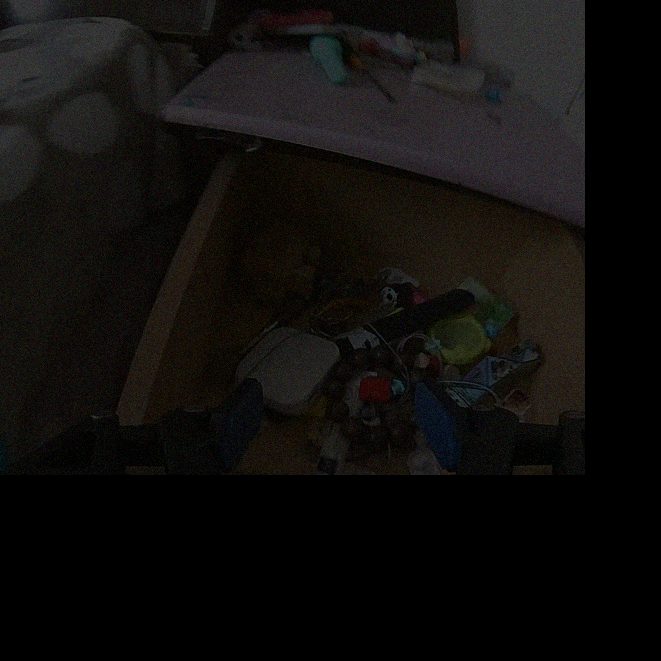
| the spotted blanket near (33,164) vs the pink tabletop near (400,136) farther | The pink tabletop. |
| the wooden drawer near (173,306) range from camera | 245 mm. |
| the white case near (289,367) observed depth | 352 mm. |
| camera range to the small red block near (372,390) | 325 mm. |
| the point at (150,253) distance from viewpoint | 442 mm. |
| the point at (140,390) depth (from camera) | 203 mm. |
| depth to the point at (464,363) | 370 mm. |
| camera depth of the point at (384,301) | 440 mm. |
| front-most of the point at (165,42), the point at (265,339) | The point at (265,339). |
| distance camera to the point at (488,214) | 456 mm. |
